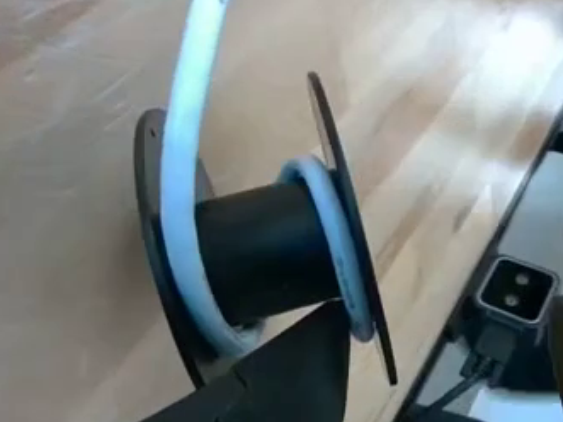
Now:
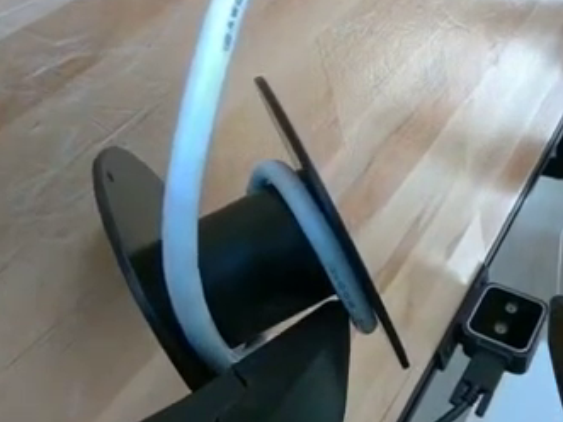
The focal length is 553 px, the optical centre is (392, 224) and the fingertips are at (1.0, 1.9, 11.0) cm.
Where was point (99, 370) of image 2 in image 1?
[107, 331]
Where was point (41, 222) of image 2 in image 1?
[40, 175]
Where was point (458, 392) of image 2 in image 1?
[469, 364]
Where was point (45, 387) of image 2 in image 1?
[50, 347]
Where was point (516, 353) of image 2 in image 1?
[527, 324]
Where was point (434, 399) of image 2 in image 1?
[443, 373]
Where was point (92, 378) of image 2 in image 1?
[100, 339]
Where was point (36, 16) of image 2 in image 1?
out of view
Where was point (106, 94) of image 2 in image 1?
[103, 43]
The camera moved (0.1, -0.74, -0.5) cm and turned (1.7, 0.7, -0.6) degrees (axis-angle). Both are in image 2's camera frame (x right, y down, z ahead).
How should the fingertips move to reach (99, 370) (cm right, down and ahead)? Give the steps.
In image 1: (107, 331)
Lens distortion: small
Without the rotation = (107, 331) rotated by (-1.7, -0.7, 0.6) degrees = (95, 346)
Shift in y = 346 − 370 = -24 px
Pixels from centre = 346 − 224 = 122 px
Depth = (focal length × move down − pixels from centre × move ahead) ÷ shift = (553 × (-0.74) − 122 × (-0.5)) ÷ (-24) = (-409.22 − (-61)) ÷ (-24) = -348.22 ÷ (-24) = 14.5 cm
Right of the camera = (x − centre x) × depth ÷ focal length = (99 − 392) × 14.5 ÷ 553 = -7.7 cm
Down from the camera = (y − centre y) × depth ÷ focal length = (370 − 224) × 14.5 ÷ 553 = 3.8 cm
From the fingertips = (right, down, depth) − fingertips = (-7.7, 3.8, 14.5) − (1.0, 1.9, 11.0) = (-8.7, 1.9, 3.5) cm
Would the fingertips close on that exact spot? no
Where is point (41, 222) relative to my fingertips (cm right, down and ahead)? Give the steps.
In image 1: (40, 175)
Lens distortion: small
Without the rotation = (40, 175) rotated by (-1.7, -0.7, 0.6) degrees = (32, 187)
Shift in y = 187 − 222 = -35 px
Pixels from centre = 187 − 224 = -37 px
Depth = (focal length × move down − pixels from centre × move ahead) ÷ shift = (553 × (-0.74) − (-37) × (-0.5)) ÷ (-35) = (-409.22 − 18.5) ÷ (-35) = -427.72 ÷ (-35) = 12.2 cm
Right of the camera = (x − centre x) × depth ÷ focal length = (41 − 392) × 12.2 ÷ 553 = -7.7 cm
Down from the camera = (y − centre y) × depth ÷ focal length = (222 − 224) × 12.2 ÷ 553 = 0.0 cm
From the fingertips = (right, down, depth) − fingertips = (-7.7, 0.0, 12.2) − (1.0, 1.9, 11.0) = (-8.7, -1.9, 1.2) cm
Would the fingertips close on that exact spot? no
